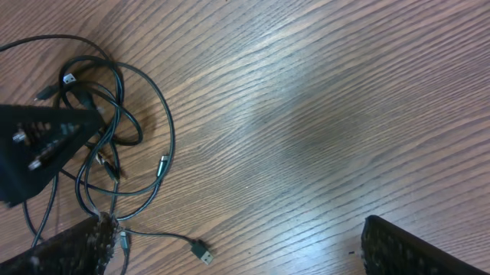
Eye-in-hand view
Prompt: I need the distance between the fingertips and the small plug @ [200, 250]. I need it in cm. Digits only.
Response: 25.1

